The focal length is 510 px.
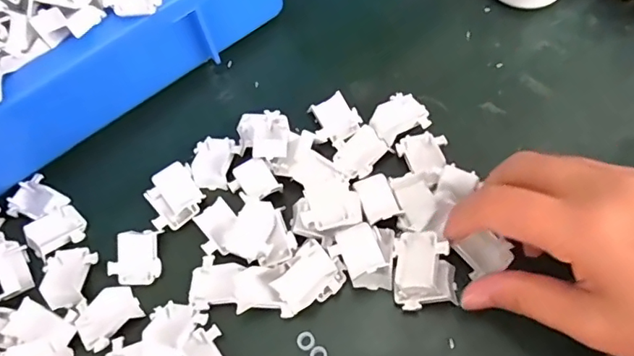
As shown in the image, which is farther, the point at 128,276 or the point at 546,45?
the point at 546,45

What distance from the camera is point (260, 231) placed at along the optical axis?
28.9cm

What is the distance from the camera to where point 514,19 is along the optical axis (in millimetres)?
356

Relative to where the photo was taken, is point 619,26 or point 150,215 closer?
point 150,215

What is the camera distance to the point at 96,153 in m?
0.34

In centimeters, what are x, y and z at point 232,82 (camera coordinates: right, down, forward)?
(-5.8, -6.6, 35.6)

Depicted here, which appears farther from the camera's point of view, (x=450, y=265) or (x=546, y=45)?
(x=546, y=45)

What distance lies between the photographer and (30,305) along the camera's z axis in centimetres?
28.6

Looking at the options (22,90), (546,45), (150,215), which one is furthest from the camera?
(546,45)

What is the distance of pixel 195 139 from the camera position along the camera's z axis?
1.084 ft

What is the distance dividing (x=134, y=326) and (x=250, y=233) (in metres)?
0.08

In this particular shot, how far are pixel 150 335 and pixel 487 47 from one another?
27.6 centimetres

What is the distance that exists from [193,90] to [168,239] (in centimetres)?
11.2

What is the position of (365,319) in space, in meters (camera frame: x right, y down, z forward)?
(0.026, 0.075, 0.274)

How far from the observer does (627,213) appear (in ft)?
0.66

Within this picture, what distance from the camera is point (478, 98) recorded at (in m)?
0.33

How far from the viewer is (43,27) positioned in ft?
0.87

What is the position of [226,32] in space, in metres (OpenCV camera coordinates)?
(-0.059, -0.095, 0.337)

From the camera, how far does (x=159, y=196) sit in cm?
30.9

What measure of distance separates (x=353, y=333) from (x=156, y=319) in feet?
0.35

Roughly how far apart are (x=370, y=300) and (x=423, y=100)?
0.439 feet

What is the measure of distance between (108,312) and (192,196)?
7.9 centimetres

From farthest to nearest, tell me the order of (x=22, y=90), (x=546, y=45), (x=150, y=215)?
1. (x=546, y=45)
2. (x=150, y=215)
3. (x=22, y=90)
